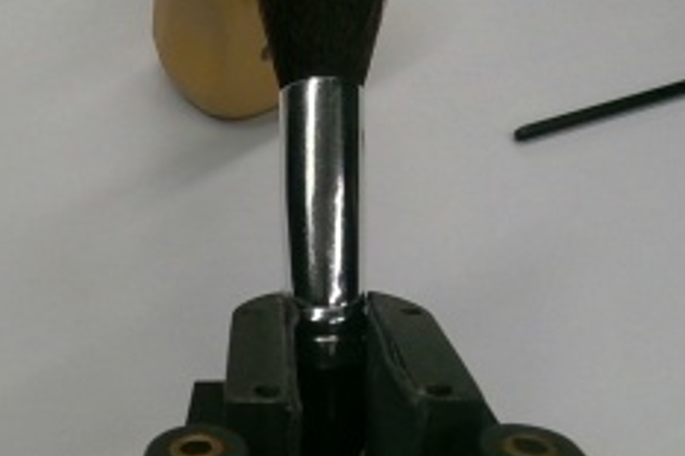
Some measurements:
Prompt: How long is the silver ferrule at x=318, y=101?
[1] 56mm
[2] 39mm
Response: 2

